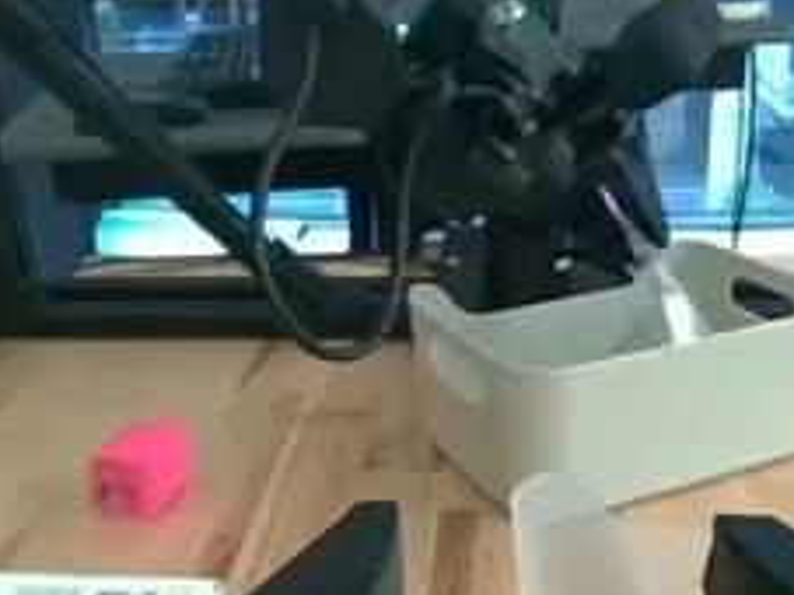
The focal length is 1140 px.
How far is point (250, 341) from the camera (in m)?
0.760
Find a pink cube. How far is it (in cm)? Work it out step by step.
Position in the image: (141, 467)
Edges: (89, 469), (190, 469)
Size in the image = 190 - 89 = 101 px
True size: about 4.7 cm
Distance = focal length * true size / size in the image = 1140 * 4.7 / 101 = 53.0 cm
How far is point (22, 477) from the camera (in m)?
0.584
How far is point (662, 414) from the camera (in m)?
0.528
